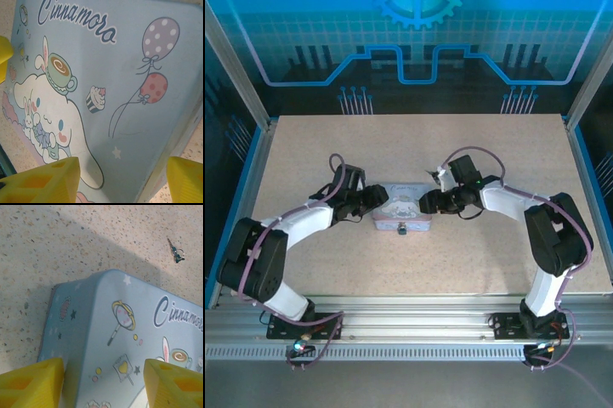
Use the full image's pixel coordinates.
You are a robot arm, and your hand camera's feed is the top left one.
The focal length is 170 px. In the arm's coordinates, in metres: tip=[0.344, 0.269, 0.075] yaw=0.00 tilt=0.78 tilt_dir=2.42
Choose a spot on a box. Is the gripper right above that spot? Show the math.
Box: pixel (124, 72)
Spot straight below the gripper: (122, 164)
Offset right in the image ≈ 0.010 m
Offset up in the image ≈ 0.049 m
Image right, in the arm's axes = (cos(yaw), sin(yaw)) = (cos(0.00), sin(0.00)) = (1.000, 0.000)
Image up, in the arm's axes = (-sin(yaw), cos(yaw)) = (0.000, 1.000)
Move = offset right × image right + offset up × image up = 0.010 × (1.000, 0.000) + 0.049 × (0.000, 1.000) = (0.010, 0.049) m
Goal = tip + move = (0.344, 0.269) + (0.010, 0.049) = (0.354, 0.318) m
Length of the move = √(0.010² + 0.049²) = 0.050 m
Lined up (within 0.02 m)? 0.050 ≥ 0.02, so no
